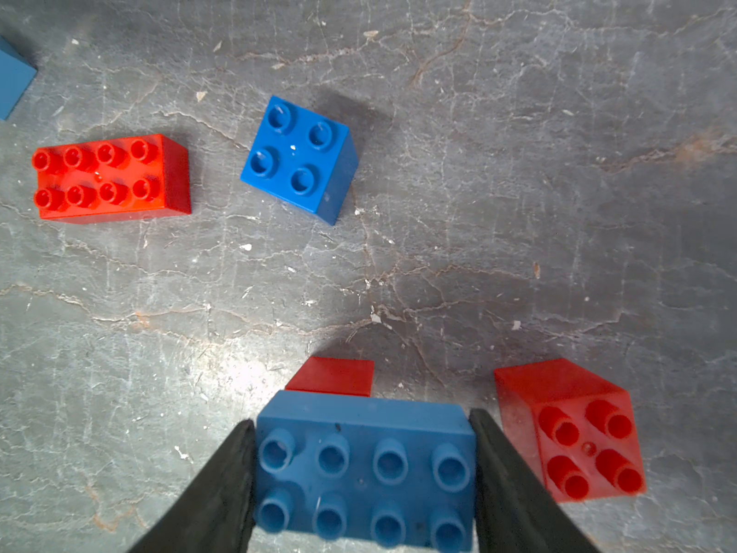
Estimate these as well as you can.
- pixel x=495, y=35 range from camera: 14.5 centimetres
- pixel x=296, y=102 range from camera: 15.1 centimetres
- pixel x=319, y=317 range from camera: 15.2 centimetres
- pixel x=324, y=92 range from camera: 15.0 centimetres
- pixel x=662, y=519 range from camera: 14.5 centimetres
